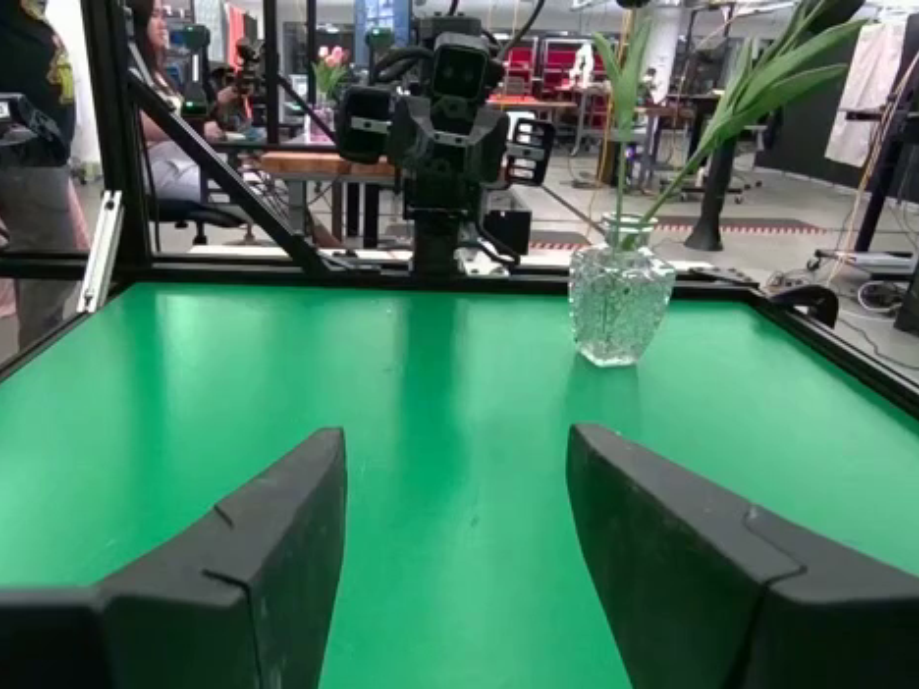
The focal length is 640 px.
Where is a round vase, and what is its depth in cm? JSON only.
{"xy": [619, 305], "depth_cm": 55.6}
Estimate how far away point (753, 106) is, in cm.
46.4
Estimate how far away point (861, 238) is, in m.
3.639
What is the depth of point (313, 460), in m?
0.091
